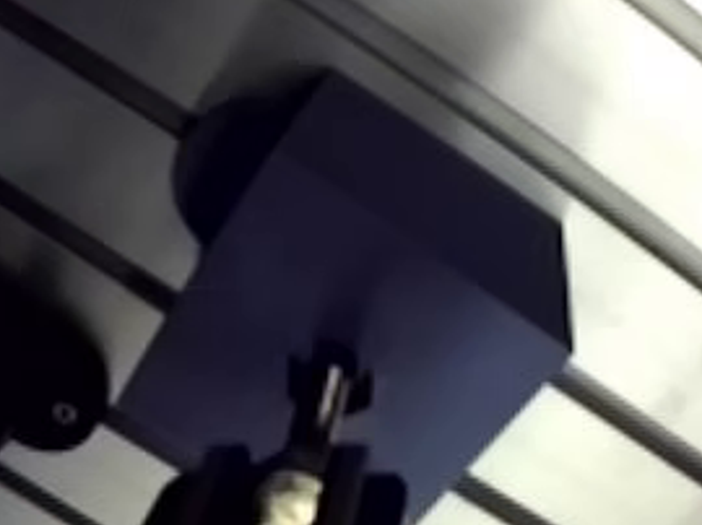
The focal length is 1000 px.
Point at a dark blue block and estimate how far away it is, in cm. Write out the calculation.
Pixel: (383, 256)
Edges: (203, 256), (571, 349)
Span in pixels = sqrt((571 - 203)^2 + (349 - 256)^2) = 380 px
True span: about 7.8 cm
Depth = focal length * true span / span in pixels = 1000 * 7.8 / 380 = 20.5 cm
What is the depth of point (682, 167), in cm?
25.4
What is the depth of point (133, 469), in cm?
31.9
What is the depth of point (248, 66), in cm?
24.6
